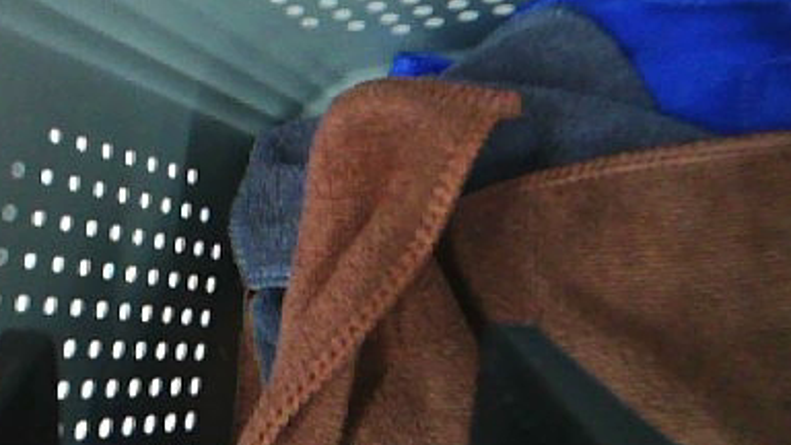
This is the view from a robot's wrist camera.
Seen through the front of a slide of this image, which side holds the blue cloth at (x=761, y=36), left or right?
Right

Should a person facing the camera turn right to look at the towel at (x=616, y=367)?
No

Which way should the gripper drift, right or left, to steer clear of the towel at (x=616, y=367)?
Left

